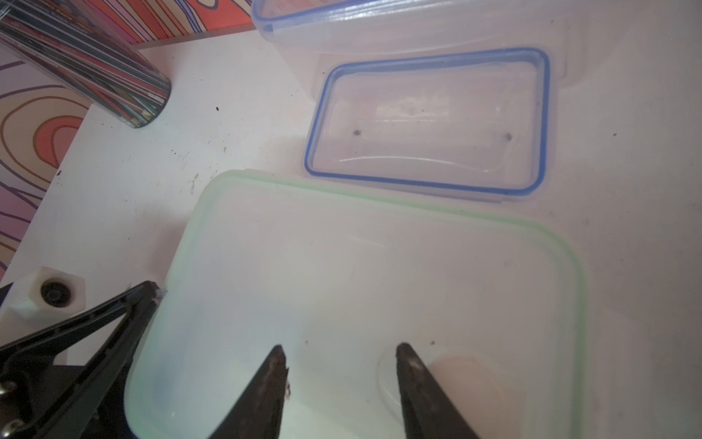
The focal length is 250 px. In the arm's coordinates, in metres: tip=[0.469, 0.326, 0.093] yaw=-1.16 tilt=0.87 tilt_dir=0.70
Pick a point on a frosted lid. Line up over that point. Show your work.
Frosted lid: at (437, 125)
Going straight down, the gripper lands at: (378, 341)
Gap right in the picture ≈ 0.055 m
Gap up in the picture ≈ 0.149 m
Picture right, in the arm's axes = (cos(yaw), sin(yaw)) = (cos(-1.16), sin(-1.16)) = (0.399, -0.917)
Picture up, in the arm's axes = (-sin(yaw), cos(yaw)) = (0.917, 0.399)
Move = gap right × picture right + gap up × picture up = 0.055 × (0.399, -0.917) + 0.149 × (0.917, 0.399) = (0.159, 0.009) m
New position = tip + move = (0.469, 0.326) + (0.159, 0.009) = (0.628, 0.335) m
Distance to move = √(0.159² + 0.009²) = 0.159 m
Lined up before moving (within 0.02 m)? 0.159 ≥ 0.02, so no
